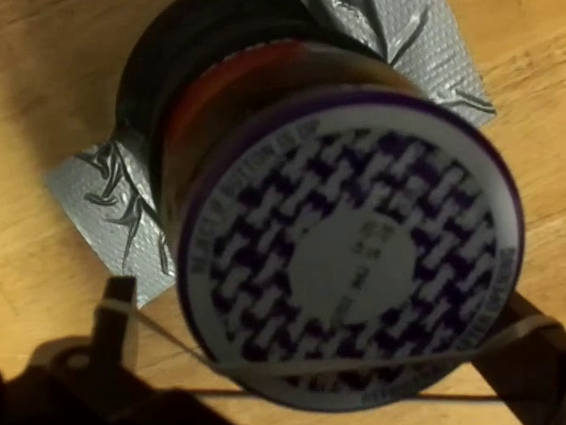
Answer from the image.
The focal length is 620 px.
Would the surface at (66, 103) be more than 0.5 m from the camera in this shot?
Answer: no
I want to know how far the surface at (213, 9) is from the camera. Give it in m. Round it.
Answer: approximately 0.21 m
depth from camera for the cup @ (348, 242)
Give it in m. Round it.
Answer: approximately 0.12 m
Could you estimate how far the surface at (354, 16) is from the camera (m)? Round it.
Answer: approximately 0.23 m
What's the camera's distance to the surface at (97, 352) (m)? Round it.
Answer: approximately 0.12 m
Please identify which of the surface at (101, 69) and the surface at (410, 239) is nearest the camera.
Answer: the surface at (410, 239)
